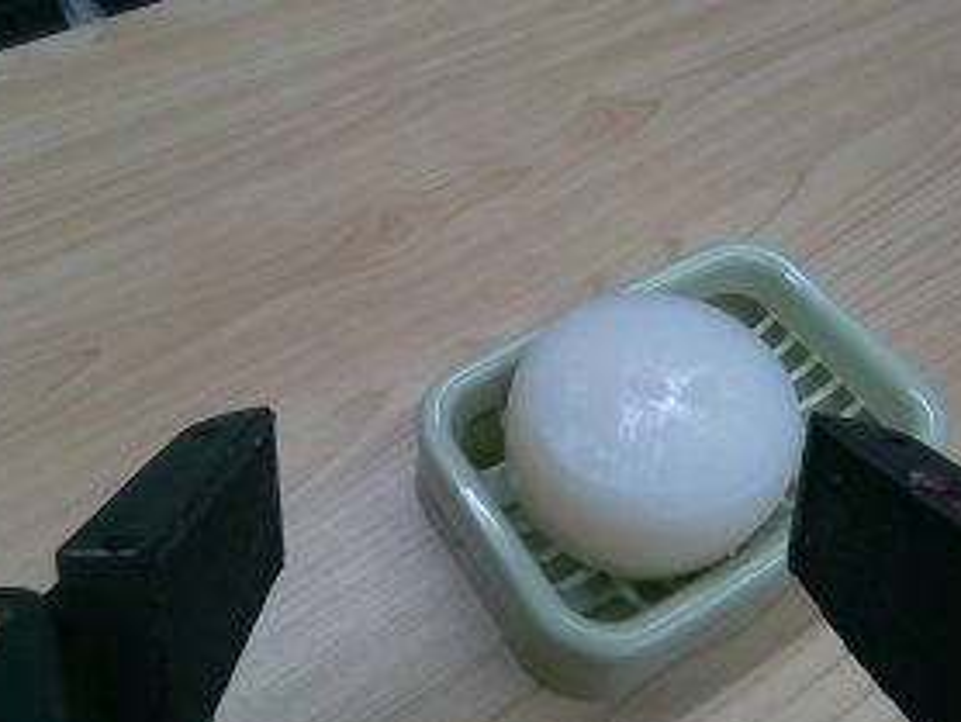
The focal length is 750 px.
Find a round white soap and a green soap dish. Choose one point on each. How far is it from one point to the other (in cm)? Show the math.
Round white soap: at (655, 426), depth ≈ 15.9 cm
Green soap dish: at (599, 630), depth ≈ 15.9 cm
Offset across the image ≈ 4.5 cm
Depth offset = 15.9 − 15.9 = 0.0 cm
Straight-line distance = √(offset across the image² + depth offset²) = √(4.5² + 0.0²) = 4.5 cm
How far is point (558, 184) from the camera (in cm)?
27.5
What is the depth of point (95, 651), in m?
0.067
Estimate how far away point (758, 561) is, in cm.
16.7
